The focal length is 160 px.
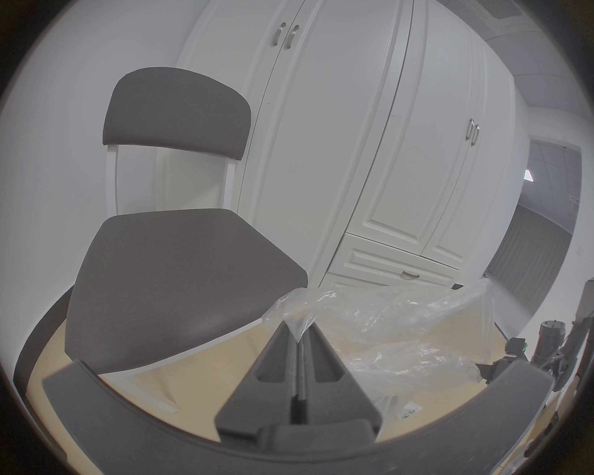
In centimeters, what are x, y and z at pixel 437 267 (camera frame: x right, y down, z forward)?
(70.3, 14.5, 63.0)

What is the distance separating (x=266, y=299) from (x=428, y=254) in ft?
2.497

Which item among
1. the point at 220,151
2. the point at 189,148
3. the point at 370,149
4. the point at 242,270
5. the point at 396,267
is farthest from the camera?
the point at 396,267

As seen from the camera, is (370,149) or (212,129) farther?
(370,149)

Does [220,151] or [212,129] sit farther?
[220,151]

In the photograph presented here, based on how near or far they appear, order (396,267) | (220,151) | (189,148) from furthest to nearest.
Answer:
1. (396,267)
2. (220,151)
3. (189,148)

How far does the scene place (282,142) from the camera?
1.496 ft

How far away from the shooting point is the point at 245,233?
0.374 m

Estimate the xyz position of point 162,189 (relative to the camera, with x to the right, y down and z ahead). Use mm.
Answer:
(-550, -201, 520)

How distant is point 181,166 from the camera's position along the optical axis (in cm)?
48.5

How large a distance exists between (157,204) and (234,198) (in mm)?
385

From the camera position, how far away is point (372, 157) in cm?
46.2

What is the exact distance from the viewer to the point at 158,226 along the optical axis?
0.914 ft

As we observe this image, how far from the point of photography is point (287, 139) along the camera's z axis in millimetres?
452

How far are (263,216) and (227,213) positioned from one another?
147 mm

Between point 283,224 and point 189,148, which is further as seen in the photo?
point 283,224

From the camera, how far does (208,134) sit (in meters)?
0.339

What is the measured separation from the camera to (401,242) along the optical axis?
59.0 cm

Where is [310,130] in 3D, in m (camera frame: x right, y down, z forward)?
(0.043, -0.333, 0.438)

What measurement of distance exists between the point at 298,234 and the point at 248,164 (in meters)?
0.304

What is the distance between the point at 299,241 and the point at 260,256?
31.4cm

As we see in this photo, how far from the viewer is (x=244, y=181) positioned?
0.512m

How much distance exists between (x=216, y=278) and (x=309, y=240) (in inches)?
16.58
